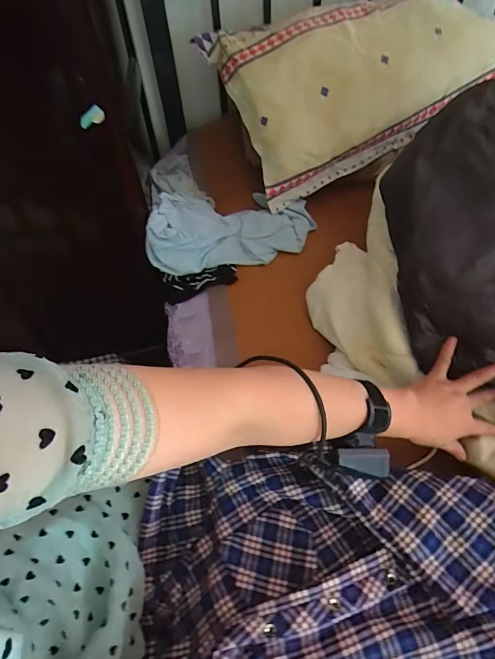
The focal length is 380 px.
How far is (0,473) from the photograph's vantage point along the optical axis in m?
0.195

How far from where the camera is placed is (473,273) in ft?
1.578

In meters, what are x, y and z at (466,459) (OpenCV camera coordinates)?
(0.284, 0.169, 0.497)

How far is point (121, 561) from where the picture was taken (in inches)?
18.99

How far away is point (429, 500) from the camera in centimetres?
45.7

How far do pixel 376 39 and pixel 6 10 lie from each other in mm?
732

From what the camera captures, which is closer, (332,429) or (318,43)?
(332,429)

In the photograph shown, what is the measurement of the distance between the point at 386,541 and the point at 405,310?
291 millimetres

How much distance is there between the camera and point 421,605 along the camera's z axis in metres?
0.435

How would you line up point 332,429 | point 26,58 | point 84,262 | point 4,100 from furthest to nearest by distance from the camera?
point 84,262 → point 4,100 → point 26,58 → point 332,429

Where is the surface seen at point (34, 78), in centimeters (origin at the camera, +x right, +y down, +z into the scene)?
(-39.2, -46.2, 70.7)

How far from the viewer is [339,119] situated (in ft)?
2.926

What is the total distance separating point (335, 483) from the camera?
486 millimetres

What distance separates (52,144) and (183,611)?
90.8 cm

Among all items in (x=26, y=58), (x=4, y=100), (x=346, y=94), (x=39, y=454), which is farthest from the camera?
(x=346, y=94)

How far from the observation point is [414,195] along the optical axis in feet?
1.838

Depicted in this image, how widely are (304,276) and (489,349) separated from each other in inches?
14.37

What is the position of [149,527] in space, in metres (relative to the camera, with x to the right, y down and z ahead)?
(-0.137, 0.277, 0.536)

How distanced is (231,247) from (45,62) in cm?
45.0

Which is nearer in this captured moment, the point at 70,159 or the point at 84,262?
the point at 70,159

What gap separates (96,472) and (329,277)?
564 mm

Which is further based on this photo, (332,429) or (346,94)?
(346,94)

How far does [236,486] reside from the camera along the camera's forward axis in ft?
1.722
